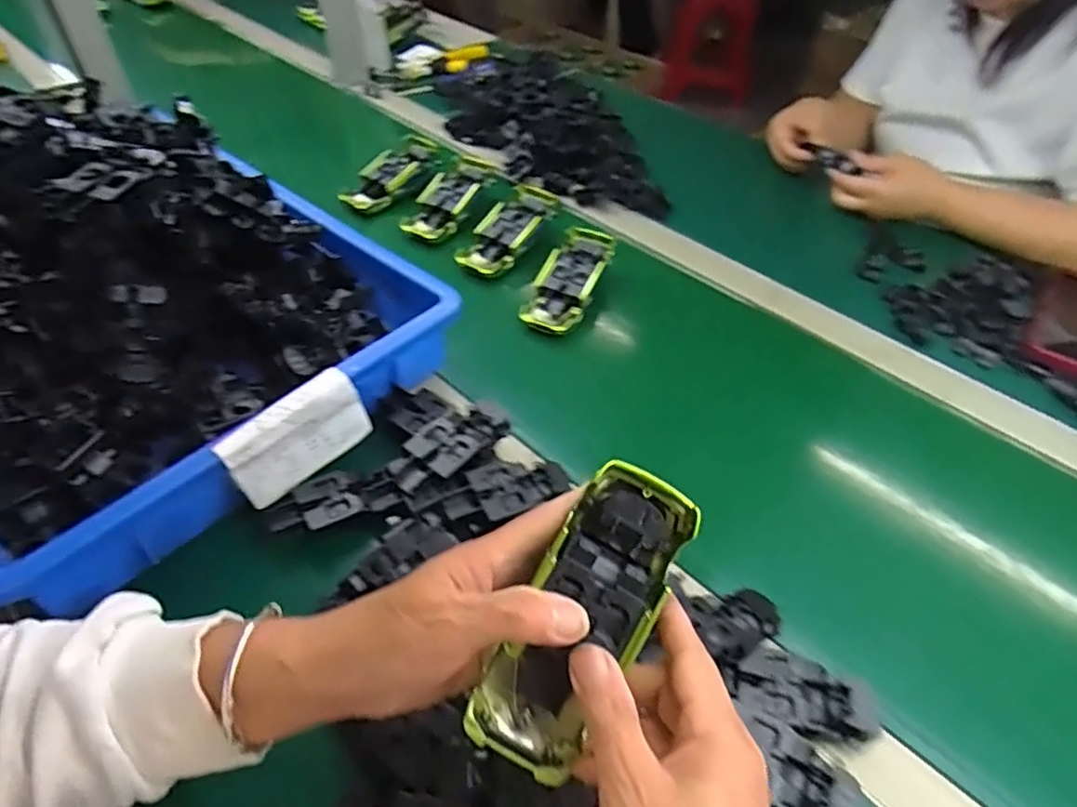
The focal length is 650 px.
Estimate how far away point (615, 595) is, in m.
0.27
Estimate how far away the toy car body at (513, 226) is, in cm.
72.8
